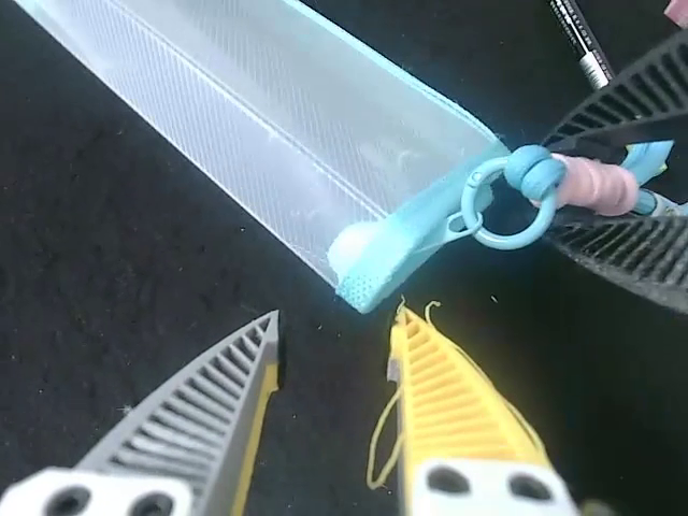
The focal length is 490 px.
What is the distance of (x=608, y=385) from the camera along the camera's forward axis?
20.2cm

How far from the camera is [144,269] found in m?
0.26

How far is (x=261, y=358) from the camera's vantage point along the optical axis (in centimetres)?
11.4

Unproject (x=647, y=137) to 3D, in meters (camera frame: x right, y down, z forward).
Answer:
(0.085, -0.031, 0.132)

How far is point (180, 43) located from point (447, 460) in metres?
0.22

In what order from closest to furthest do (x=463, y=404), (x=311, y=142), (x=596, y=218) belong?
(x=463, y=404), (x=596, y=218), (x=311, y=142)

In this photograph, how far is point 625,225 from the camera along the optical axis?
0.432 ft

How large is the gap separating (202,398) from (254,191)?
121 millimetres

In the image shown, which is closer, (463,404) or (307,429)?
(463,404)

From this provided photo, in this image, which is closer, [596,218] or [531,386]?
[596,218]

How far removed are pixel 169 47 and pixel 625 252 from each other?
205 mm

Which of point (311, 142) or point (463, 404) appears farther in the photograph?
point (311, 142)

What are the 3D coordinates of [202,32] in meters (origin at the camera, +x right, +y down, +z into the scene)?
(-0.061, -0.103, 0.230)

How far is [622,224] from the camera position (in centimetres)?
13.2

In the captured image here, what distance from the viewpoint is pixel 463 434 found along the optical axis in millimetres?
91

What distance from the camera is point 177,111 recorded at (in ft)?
0.72

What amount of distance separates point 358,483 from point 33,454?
16.9cm

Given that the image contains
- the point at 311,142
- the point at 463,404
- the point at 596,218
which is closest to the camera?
the point at 463,404

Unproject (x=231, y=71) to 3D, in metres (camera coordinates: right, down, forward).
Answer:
(-0.045, -0.081, 0.221)

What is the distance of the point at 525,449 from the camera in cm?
8.4

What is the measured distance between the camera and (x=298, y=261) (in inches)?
9.59

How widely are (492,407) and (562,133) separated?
0.09 meters

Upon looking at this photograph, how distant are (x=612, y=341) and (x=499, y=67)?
13.9cm
